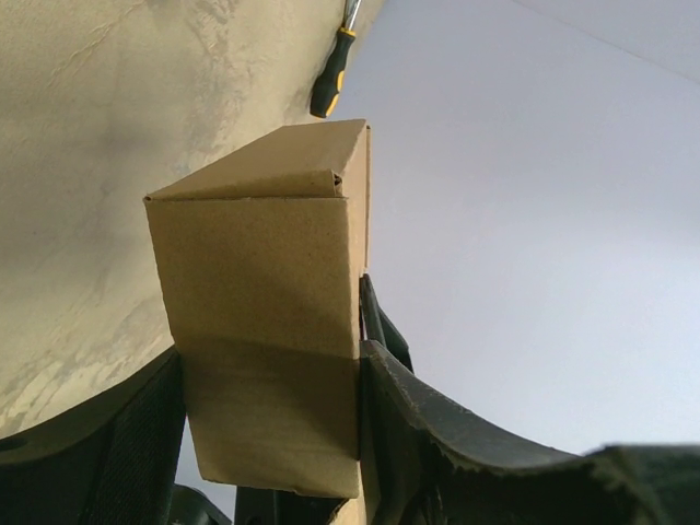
Query: from the fingertips, is the paper box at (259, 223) under 0.08 m away
Reply YES or NO.
Result: YES.
